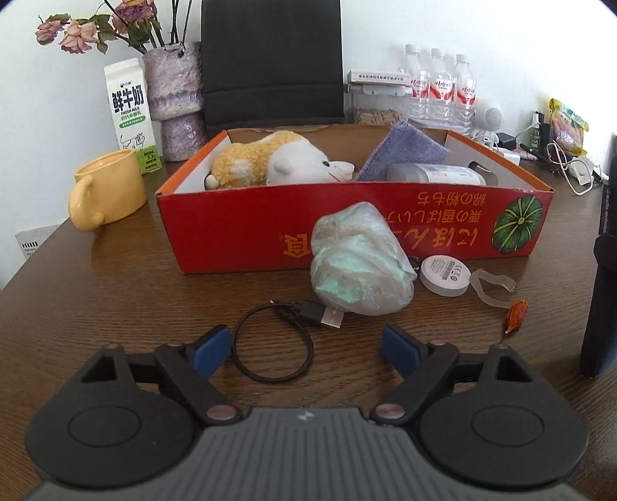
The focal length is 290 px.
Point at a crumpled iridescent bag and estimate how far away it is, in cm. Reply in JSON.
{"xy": [360, 260], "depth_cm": 15.1}
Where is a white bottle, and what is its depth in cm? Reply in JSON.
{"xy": [435, 173], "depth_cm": 20.6}
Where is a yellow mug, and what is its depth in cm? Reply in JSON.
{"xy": [105, 189], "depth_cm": 28.8}
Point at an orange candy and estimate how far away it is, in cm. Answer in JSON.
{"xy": [517, 314], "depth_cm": 15.4}
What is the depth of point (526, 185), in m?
0.215
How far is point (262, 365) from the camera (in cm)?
15.3
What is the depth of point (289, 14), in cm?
36.7
